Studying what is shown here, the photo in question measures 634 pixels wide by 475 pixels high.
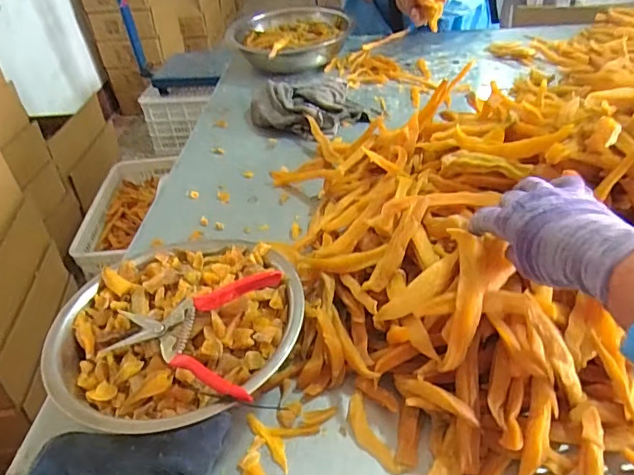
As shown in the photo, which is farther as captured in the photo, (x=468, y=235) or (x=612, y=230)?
(x=468, y=235)

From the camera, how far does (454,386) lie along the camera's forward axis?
47.4 cm

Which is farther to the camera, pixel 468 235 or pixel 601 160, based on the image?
pixel 601 160

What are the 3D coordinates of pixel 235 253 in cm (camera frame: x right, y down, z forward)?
(-9.6, 1.9, 59.8)

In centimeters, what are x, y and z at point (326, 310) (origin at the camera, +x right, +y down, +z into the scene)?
(1.1, 8.2, 56.5)

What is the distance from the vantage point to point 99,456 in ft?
1.447

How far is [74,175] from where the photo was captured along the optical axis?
6.474 feet

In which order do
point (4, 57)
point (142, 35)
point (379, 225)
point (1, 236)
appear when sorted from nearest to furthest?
point (379, 225)
point (1, 236)
point (4, 57)
point (142, 35)

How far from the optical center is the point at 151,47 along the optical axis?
2.605 m

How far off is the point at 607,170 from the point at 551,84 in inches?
19.72

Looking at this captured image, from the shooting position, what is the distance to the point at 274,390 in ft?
1.750

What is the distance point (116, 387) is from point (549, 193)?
1.430 feet

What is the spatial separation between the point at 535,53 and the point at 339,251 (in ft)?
2.617

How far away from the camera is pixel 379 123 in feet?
2.665

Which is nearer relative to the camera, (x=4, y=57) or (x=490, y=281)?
(x=490, y=281)

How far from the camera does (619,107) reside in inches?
23.48

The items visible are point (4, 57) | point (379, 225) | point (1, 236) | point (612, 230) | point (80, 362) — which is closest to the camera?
point (612, 230)

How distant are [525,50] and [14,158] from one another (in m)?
1.365

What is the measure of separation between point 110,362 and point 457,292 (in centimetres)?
35.2

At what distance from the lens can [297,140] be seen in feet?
3.144

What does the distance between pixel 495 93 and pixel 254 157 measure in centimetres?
41.8

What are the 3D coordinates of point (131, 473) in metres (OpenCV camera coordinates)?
(-0.157, 0.200, 0.428)

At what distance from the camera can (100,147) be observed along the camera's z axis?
2.181m
